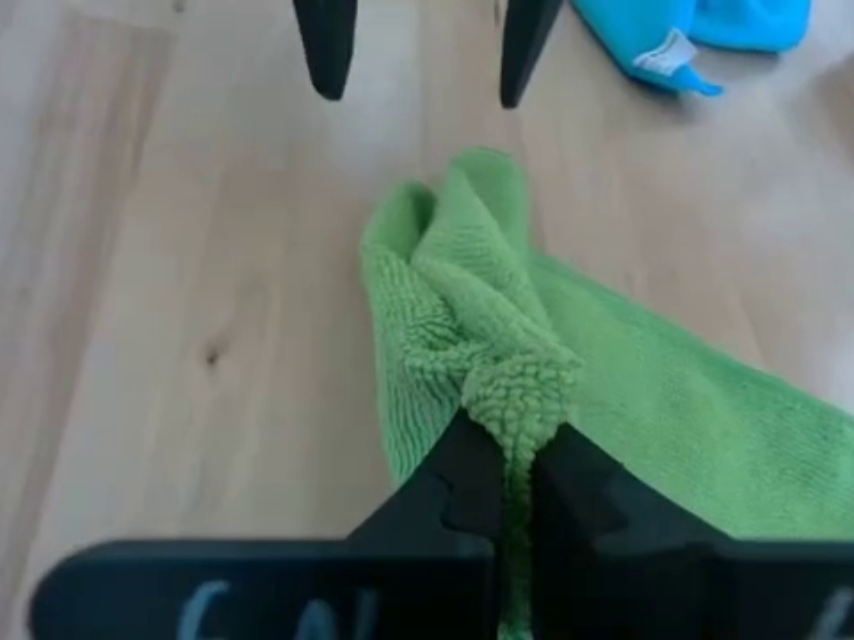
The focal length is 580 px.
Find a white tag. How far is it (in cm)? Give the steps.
Pixel: (676, 52)
Opposite edges: (650, 70), (687, 40)
Size in the image = sqrt((687 - 650)^2 + (70 - 40)^2) = 48 px
True size: about 2.3 cm
Distance = focal length * true size / size in the image = 580 * 2.3 / 48 = 27.8 cm
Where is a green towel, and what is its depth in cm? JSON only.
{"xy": [511, 340], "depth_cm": 11.3}
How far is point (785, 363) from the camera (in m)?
0.24
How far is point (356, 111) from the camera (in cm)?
22.1
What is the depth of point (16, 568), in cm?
11.9
